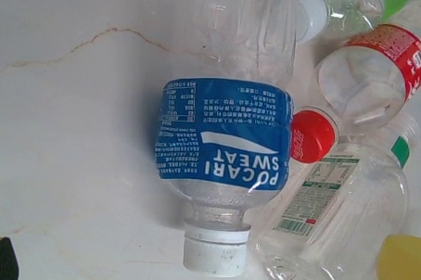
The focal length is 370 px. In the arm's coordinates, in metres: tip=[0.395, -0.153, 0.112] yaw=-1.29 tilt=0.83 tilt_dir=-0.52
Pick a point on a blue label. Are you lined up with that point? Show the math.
Blue label: pixel (221, 141)
Going straight down, the gripper lands at: (70, 211)
Gap right in the image ≈ 0.047 m
Gap up in the image ≈ 0.031 m
Image right, in the arm's axes = (cos(yaw), sin(yaw)) = (cos(-1.29), sin(-1.29)) = (0.277, -0.961)
Image up, in the arm's axes = (-sin(yaw), cos(yaw)) = (0.961, 0.277)
Move = gap right × image right + gap up × image up = 0.047 × (0.277, -0.961) + 0.031 × (0.961, 0.277) = (0.043, -0.037) m
Goal = tip + move = (0.395, -0.153) + (0.043, -0.037) = (0.438, -0.190) m
Length of the move = √(0.043² + (-0.037)²) = 0.057 m
Lined up (within 0.02 m)? 0.057 ≥ 0.02, so no
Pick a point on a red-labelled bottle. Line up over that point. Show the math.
Red-labelled bottle: pixel (378, 69)
Going straight down, the gripper lands at: (70, 211)
Gap right in the image ≈ 0.176 m
Gap up in the image ≈ 0.078 m
Image right, in the arm's axes = (cos(yaw), sin(yaw)) = (cos(-1.29), sin(-1.29)) = (0.277, -0.961)
Image up, in the arm's axes = (-sin(yaw), cos(yaw)) = (0.961, 0.277)
Move = gap right × image right + gap up × image up = 0.176 × (0.277, -0.961) + 0.078 × (0.961, 0.277) = (0.124, -0.148) m
Goal = tip + move = (0.395, -0.153) + (0.124, -0.148) = (0.519, -0.301) m
Length of the move = √(0.124² + (-0.148)²) = 0.193 m
Lined up already (within 0.02 m)? 0.193 ≥ 0.02, so no
